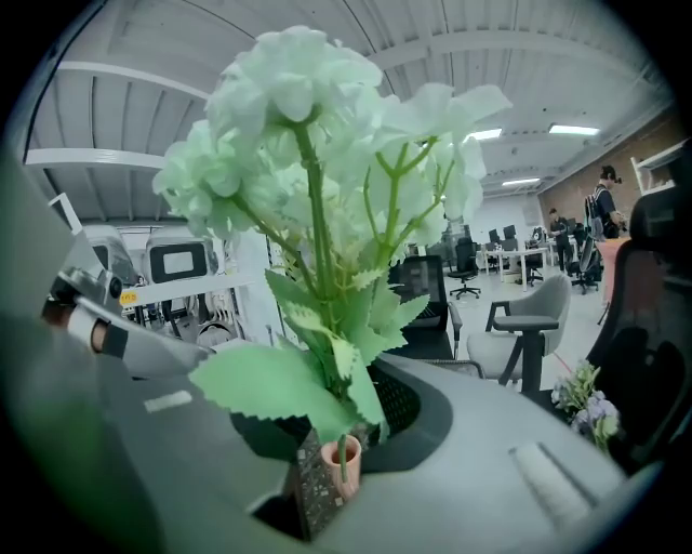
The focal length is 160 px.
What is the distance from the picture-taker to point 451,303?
2.962 ft

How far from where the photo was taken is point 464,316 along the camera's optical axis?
6.368 ft

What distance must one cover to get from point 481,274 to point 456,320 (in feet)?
14.784

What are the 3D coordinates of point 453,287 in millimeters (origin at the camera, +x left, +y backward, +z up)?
(-2374, -3242, -355)

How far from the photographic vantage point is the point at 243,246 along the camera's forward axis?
1.015 m

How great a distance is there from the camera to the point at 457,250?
119.28 inches

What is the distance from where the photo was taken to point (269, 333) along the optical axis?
940 mm

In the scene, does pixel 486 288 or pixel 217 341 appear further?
pixel 486 288

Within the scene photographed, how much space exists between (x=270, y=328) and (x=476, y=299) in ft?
10.166

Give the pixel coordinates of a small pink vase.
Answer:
[348,469]

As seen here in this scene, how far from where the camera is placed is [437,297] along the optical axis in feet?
3.230

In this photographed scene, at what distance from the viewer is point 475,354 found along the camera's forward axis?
2.141 ft

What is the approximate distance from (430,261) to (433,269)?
6.5 centimetres

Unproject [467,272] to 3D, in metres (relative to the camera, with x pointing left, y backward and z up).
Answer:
(-2.311, -2.706, -0.017)

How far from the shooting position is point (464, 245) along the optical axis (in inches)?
115.74

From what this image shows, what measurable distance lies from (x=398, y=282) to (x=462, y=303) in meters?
2.063
